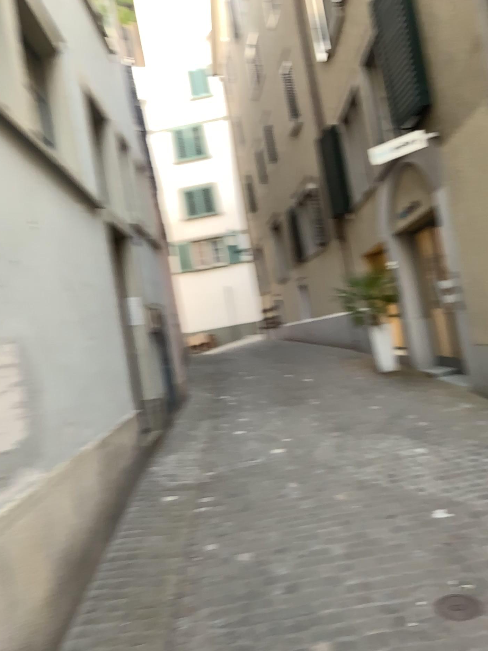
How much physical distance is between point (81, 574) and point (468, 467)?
102 inches

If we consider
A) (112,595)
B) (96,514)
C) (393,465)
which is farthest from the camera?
(393,465)

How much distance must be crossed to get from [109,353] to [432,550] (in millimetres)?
2886

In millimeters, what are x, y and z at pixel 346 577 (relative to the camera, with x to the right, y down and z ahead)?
(497, 1219, 2715)

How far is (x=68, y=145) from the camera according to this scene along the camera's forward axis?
488cm

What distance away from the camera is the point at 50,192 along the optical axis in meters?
3.52

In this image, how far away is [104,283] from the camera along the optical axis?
4.94 m

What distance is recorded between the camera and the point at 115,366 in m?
4.78

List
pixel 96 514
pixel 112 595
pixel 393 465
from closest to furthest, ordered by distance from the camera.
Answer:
pixel 112 595 < pixel 96 514 < pixel 393 465

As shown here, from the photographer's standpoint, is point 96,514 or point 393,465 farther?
point 393,465

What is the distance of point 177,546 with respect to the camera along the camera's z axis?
11.0 ft

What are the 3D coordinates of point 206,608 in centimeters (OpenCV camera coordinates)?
(-18, 134, 265)

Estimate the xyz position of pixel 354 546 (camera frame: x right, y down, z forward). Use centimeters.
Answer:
(59, 118, 301)

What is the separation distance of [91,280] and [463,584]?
324 centimetres

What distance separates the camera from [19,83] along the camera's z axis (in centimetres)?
369

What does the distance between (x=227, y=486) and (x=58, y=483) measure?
176 centimetres

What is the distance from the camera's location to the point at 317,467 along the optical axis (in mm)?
4335

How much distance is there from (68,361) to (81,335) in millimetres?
419

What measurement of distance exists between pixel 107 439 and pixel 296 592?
1924 mm

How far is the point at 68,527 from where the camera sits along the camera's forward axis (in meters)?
2.83

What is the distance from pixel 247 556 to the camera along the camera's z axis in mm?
3100

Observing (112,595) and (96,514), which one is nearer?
(112,595)

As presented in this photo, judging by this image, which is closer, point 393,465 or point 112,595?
point 112,595
